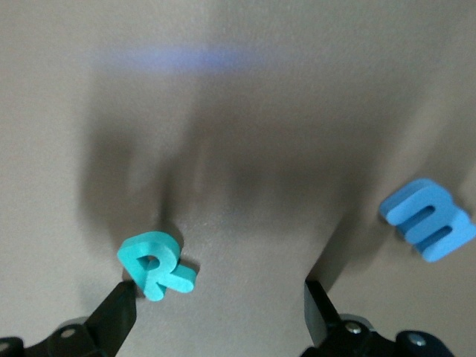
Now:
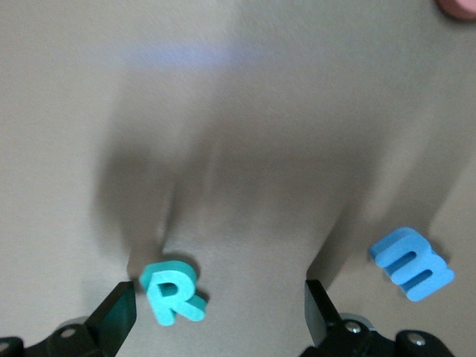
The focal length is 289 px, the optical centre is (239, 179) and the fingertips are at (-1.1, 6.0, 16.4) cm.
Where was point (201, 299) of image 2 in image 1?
[189, 269]
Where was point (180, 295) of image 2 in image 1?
[164, 267]
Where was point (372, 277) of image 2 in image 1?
[383, 238]
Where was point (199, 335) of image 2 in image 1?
[195, 305]
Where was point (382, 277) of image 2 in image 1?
[395, 236]
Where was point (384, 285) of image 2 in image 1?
[396, 245]
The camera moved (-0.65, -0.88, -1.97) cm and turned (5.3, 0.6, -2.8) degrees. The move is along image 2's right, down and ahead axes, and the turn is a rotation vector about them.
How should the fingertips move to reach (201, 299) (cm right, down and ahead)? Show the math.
Same point in image 1: (189, 269)
Lens distortion: small
With the camera's turn undone = (189, 269) rotated by (-5.3, -0.6, 2.8) degrees = (179, 297)
Parallax in x = 179 - 201 = -22 px
Pixels from centre = 179 - 239 = -60 px
Depth = (focal length · move right - pixels from centre · move ahead) / parallax = (289 · (-0.65) - (-60) · (-1.97)) / (-22) = (-187.85 - 118.2) / (-22) = -306.05 / (-22) = 13.9 cm
Right of the camera = (x - centre x) · depth / focal length = (201 - 239) · 13.9 / 289 = -1.8 cm
Down from the camera = (y - centre y) · depth / focal length = (299 - 179) · 13.9 / 289 = 5.8 cm
Offset = (right, down, depth) - fingertips = (-1.8, 5.8, 13.9) - (-1.1, 6.0, 16.4) = (-0.7, -0.2, -2.5) cm
Would closing now pinch that exact spot? yes
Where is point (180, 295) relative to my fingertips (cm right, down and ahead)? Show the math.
Same point in image 1: (164, 267)
Lens distortion: small
With the camera's turn undone = (164, 267) rotated by (-5.3, -0.6, 2.8) degrees = (153, 293)
Parallax in x = 153 - 180 = -27 px
Pixels from centre = 153 - 239 = -86 px
Depth = (focal length · move right - pixels from centre · move ahead) / parallax = (289 · (-0.65) - (-86) · (-1.97)) / (-27) = (-187.85 - 169.42) / (-27) = -357.27 / (-27) = 13.2 cm
Right of the camera = (x - centre x) · depth / focal length = (180 - 239) · 13.2 / 289 = -2.7 cm
Down from the camera = (y - centre y) · depth / focal length = (295 - 179) · 13.2 / 289 = 5.3 cm
Offset = (right, down, depth) - fingertips = (-2.7, 5.3, 13.2) - (-1.1, 6.0, 16.4) = (-1.6, -0.7, -3.2) cm
Would closing now pinch that exact spot? maybe
